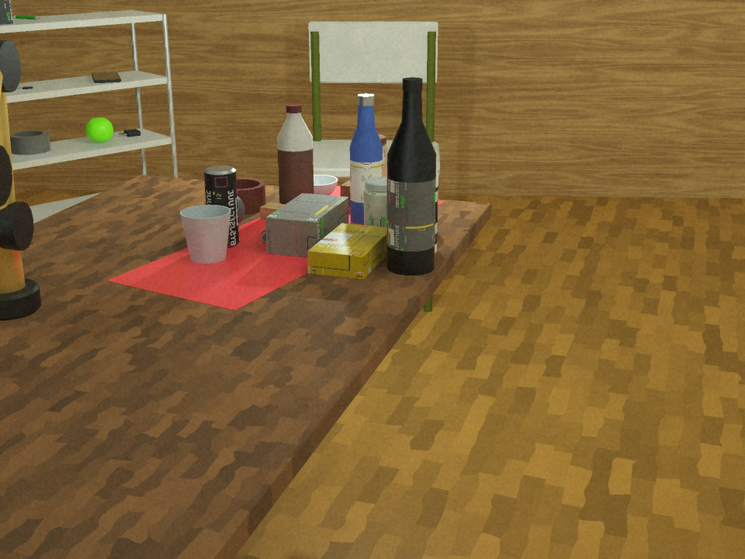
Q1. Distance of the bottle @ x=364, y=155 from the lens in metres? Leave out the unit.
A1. 1.79

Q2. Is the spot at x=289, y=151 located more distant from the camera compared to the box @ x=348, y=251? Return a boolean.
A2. True

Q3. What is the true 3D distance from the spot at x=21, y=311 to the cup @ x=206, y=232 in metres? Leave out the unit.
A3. 0.32

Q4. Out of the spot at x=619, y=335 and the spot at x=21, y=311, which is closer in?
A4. spot at x=21, y=311

